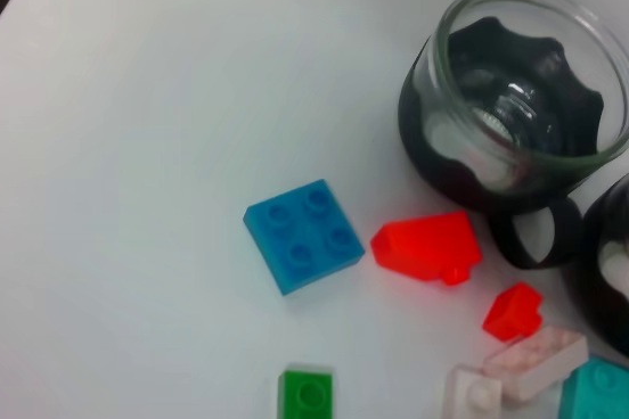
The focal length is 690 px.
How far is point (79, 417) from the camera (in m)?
0.208
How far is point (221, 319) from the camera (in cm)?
22.9
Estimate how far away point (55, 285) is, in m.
0.222
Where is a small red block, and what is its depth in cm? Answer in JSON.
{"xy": [513, 318], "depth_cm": 24.0}
